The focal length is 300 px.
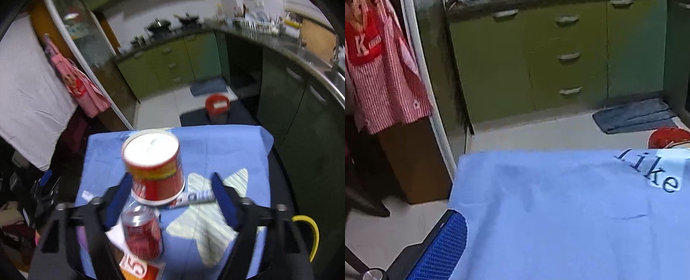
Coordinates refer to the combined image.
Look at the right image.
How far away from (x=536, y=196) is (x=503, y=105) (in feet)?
4.829

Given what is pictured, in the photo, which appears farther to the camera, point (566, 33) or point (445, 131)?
point (566, 33)

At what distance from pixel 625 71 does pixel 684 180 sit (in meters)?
1.559

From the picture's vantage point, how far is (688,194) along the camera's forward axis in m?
0.301

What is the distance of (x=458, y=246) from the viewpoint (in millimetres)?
112

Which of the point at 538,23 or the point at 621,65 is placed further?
the point at 621,65

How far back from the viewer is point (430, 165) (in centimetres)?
130.0

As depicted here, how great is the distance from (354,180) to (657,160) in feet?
4.143

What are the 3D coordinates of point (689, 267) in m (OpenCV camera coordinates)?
(0.155, 0.124, 0.229)

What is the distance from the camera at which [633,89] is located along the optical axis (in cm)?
179.7

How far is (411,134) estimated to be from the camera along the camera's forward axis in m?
1.209

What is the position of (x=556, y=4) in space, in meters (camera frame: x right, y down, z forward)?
(0.183, -0.729, 1.480)

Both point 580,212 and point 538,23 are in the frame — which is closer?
point 580,212

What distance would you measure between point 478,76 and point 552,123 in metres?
0.551

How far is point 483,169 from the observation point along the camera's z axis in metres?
0.389

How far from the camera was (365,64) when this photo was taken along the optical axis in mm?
915

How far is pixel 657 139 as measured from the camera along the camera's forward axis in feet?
4.039
